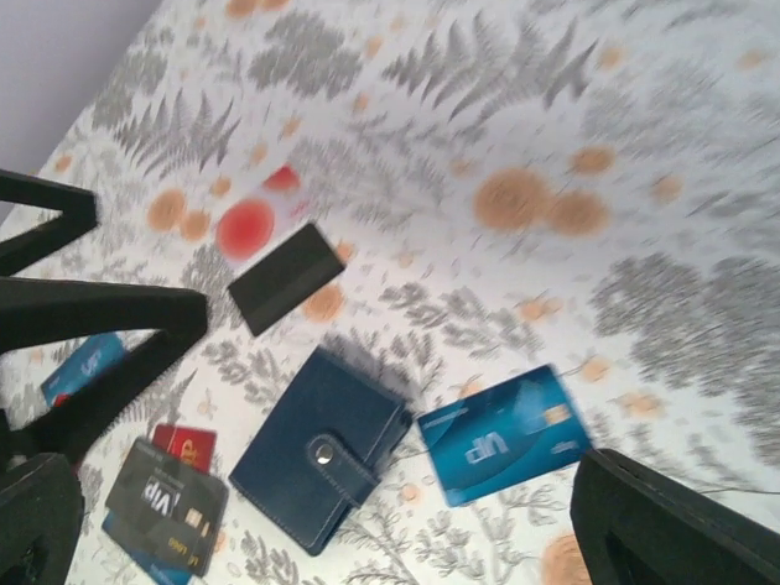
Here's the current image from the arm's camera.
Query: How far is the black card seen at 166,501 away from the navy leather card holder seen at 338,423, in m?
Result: 0.141 metres
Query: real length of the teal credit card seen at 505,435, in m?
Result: 0.084 metres
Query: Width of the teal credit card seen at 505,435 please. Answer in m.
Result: 0.053 metres
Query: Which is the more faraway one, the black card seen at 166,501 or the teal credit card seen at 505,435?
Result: The black card
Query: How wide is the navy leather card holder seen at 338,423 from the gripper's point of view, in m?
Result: 0.080 metres
